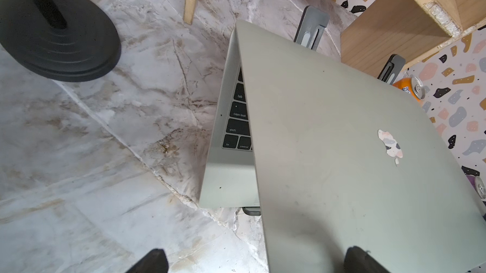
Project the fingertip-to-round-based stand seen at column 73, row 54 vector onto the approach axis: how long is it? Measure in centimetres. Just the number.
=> 18.2
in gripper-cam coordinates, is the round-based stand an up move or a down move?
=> up
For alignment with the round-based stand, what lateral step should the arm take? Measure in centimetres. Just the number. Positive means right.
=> -21.8
